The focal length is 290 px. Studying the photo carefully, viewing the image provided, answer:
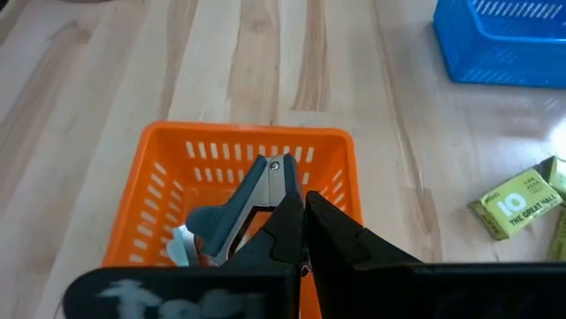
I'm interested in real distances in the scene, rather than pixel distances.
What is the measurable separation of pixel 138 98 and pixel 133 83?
0.018 meters

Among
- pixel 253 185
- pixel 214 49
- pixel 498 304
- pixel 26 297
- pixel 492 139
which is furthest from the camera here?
pixel 214 49

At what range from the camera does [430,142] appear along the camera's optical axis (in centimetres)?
22.4

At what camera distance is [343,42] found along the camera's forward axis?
27.4cm

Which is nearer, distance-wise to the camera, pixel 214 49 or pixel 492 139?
pixel 492 139

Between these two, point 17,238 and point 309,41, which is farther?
point 309,41

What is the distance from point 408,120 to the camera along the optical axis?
0.233 m

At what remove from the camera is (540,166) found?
0.212 metres

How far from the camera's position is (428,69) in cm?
26.1

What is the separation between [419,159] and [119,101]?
0.241 metres

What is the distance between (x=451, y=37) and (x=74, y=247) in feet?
1.083

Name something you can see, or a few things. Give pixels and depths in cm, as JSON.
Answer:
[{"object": "orange bin", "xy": [159, 195], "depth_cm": 16.0}, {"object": "dark grey stapler", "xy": [256, 191], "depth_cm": 12.5}, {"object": "blue bin", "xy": [504, 40], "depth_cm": 20.0}]

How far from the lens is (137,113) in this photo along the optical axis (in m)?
0.227

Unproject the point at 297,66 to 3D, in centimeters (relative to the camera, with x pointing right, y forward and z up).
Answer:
(1.4, 25.8, 8.4)

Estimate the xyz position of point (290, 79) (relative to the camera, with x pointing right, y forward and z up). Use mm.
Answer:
(7, 250, 70)

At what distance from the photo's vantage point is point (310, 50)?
26.8 centimetres

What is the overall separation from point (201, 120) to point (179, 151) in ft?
0.211

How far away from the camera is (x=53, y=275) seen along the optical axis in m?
0.170
